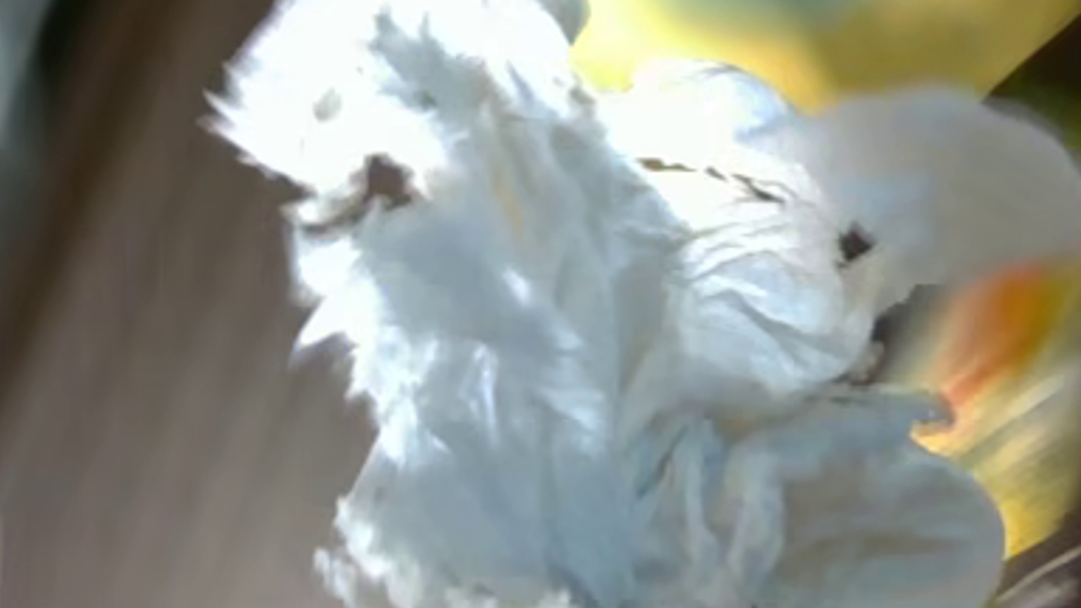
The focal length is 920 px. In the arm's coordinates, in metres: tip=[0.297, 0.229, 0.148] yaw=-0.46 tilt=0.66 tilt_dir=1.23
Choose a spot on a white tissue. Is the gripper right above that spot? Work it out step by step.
White tissue: at (592, 547)
Going straight down, the gripper lands at: (658, 459)
Gap right in the picture: about 0.001 m
Gap up in the picture: about 0.002 m
Picture right, in the arm's axes = (cos(yaw), sin(yaw)) = (cos(-0.46), sin(-0.46)) = (0.896, -0.444)
Picture up, in the arm's axes = (-sin(yaw), cos(yaw)) = (0.444, 0.896)
Move = gap right * picture right + gap up * picture up = 0.001 * (0.896, -0.444) + 0.002 * (0.444, 0.896) = (0.002, 0.001) m
Goal = tip + move = (0.297, 0.229) + (0.002, 0.001) = (0.299, 0.230) m
Distance to move = sqrt(0.002^2 + 0.001^2) = 0.002 m
Lined up (within 0.02 m)? 0.002 < 0.02, so yes
